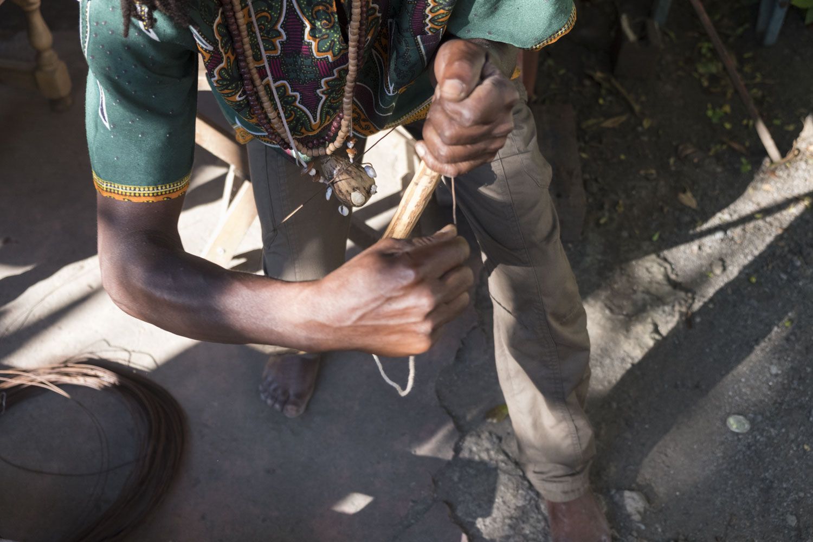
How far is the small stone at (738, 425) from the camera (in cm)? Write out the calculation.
Edges: (725, 424), (750, 424)
Physical size ≈ 7.8 cm
Size in pixels = 750 − 725 = 25 px
Focal length ≈ 690 px
Depth = focal length × physical size / size in pixels = 690 × 7.8 / 25 = 215.3 cm
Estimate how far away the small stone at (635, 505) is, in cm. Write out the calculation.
Edges: (636, 491), (636, 521)
Physical size ≈ 9.1 cm
Size in pixels = 521 − 491 = 30 px
Depth = focal length × physical size / size in pixels = 690 × 9.1 / 30 = 209.3 cm
